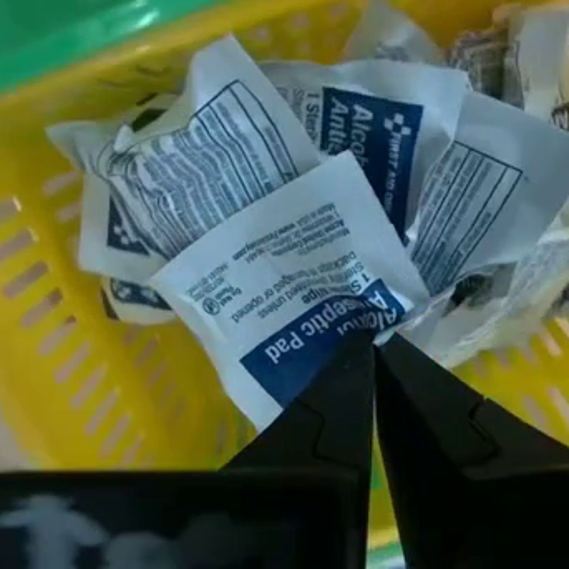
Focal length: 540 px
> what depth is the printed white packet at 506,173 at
9.7 cm
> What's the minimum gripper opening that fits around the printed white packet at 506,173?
2.3 cm
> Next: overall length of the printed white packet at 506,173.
3.3 cm
